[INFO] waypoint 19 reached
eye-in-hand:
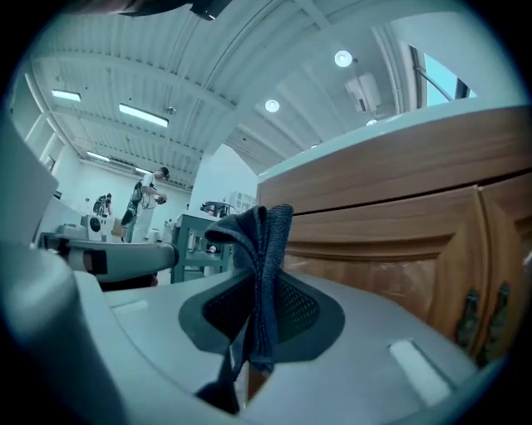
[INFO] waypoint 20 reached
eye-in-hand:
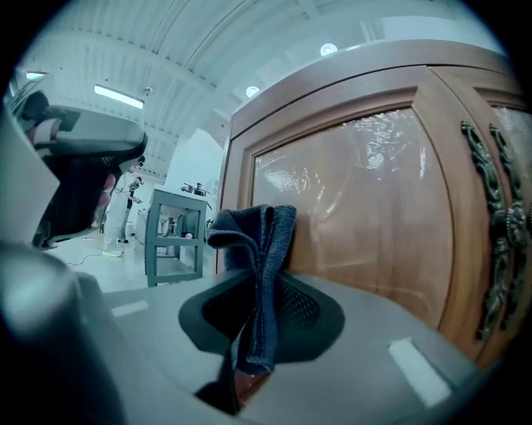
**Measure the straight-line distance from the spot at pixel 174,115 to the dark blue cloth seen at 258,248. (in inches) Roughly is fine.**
approx. 144 inches

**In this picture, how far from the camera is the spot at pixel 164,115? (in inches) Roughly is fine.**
approx. 79 inches

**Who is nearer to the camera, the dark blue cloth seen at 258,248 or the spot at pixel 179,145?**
the dark blue cloth seen at 258,248

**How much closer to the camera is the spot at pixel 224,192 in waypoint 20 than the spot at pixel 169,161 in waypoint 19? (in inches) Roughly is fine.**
142 inches

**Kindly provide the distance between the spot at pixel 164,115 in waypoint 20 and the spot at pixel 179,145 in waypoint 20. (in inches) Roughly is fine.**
approx. 33 inches

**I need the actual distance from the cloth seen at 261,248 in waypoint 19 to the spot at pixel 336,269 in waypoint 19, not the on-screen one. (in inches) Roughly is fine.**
approx. 3 inches

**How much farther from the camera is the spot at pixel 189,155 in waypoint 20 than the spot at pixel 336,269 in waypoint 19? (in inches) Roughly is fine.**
118 inches

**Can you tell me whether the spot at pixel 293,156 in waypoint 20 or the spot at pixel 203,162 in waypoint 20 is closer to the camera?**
the spot at pixel 293,156 in waypoint 20

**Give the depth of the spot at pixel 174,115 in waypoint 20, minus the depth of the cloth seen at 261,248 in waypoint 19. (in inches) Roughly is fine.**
79 inches

